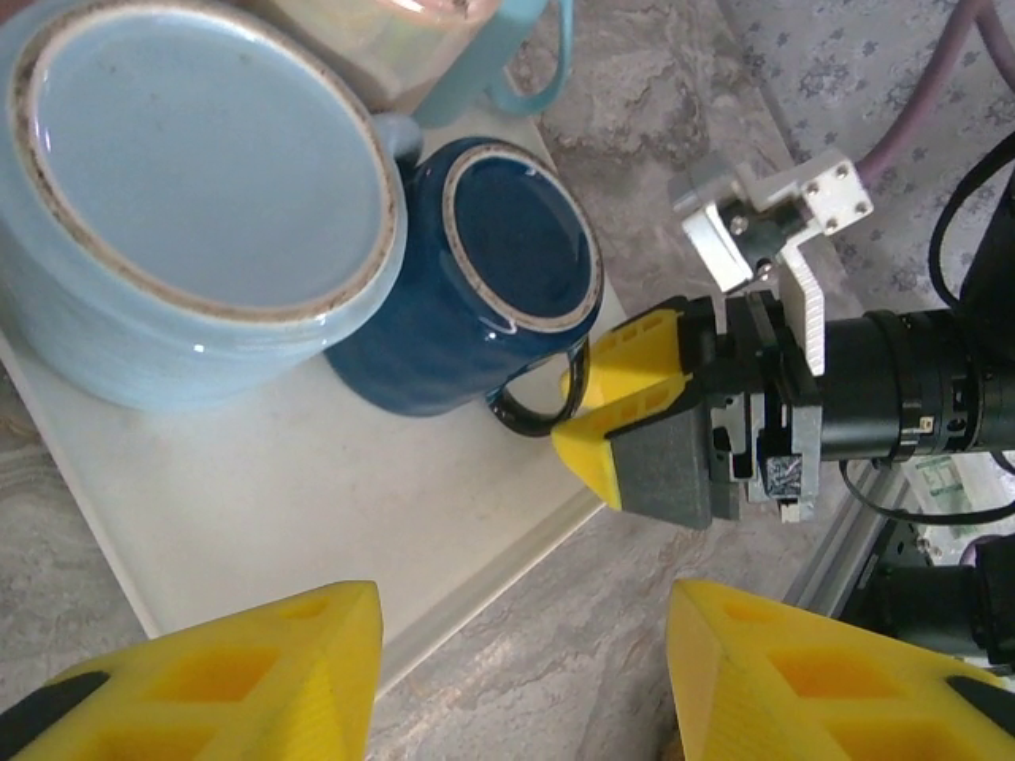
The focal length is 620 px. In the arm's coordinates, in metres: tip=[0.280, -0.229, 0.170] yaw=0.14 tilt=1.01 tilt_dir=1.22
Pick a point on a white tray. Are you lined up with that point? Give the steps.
White tray: at (248, 503)
Spot straight below the gripper: (250, 628)
Gap right in the picture ~ -0.007 m
Gap up in the picture ~ 0.040 m
Picture right, in the arm's axes = (cos(yaw), sin(yaw)) = (cos(0.14), sin(0.14)) = (0.990, 0.140)
Picture up, in the arm's axes = (-sin(yaw), cos(yaw)) = (-0.140, 0.990)
Move = gap right * picture right + gap up * picture up = -0.007 * (0.990, 0.140) + 0.040 * (-0.140, 0.990) = (-0.013, 0.039) m
New position = tip + move = (0.280, -0.229) + (-0.013, 0.039) = (0.267, -0.190) m
Distance to move = sqrt((-0.013)**2 + 0.039**2) = 0.041 m
Lined up (within 0.02 m)? 0.041 >= 0.02, so no
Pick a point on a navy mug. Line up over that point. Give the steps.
Navy mug: at (498, 286)
Spot straight below the gripper: (250, 628)
Gap right in the picture ~ 0.039 m
Gap up in the picture ~ 0.103 m
Picture right, in the arm's axes = (cos(yaw), sin(yaw)) = (cos(0.14), sin(0.14)) = (0.990, 0.140)
Picture up, in the arm's axes = (-sin(yaw), cos(yaw)) = (-0.140, 0.990)
Move = gap right * picture right + gap up * picture up = 0.039 * (0.990, 0.140) + 0.103 * (-0.140, 0.990) = (0.024, 0.107) m
New position = tip + move = (0.280, -0.229) + (0.024, 0.107) = (0.304, -0.122) m
Distance to move = sqrt(0.024**2 + 0.107**2) = 0.110 m
Lined up already (within 0.02 m)? 0.110 >= 0.02, so no
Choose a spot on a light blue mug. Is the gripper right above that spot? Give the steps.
Light blue mug: at (478, 72)
Spot straight below the gripper: (250, 628)
Gap right in the picture ~ 0.050 m
Gap up in the picture ~ 0.238 m
Picture right, in the arm's axes = (cos(yaw), sin(yaw)) = (cos(0.14), sin(0.14)) = (0.990, 0.140)
Picture up, in the arm's axes = (-sin(yaw), cos(yaw)) = (-0.140, 0.990)
Move = gap right * picture right + gap up * picture up = 0.050 * (0.990, 0.140) + 0.238 * (-0.140, 0.990) = (0.016, 0.243) m
New position = tip + move = (0.280, -0.229) + (0.016, 0.243) = (0.296, 0.014) m
Distance to move = sqrt(0.016**2 + 0.243**2) = 0.244 m
Lined up (within 0.02 m)? 0.244 >= 0.02, so no
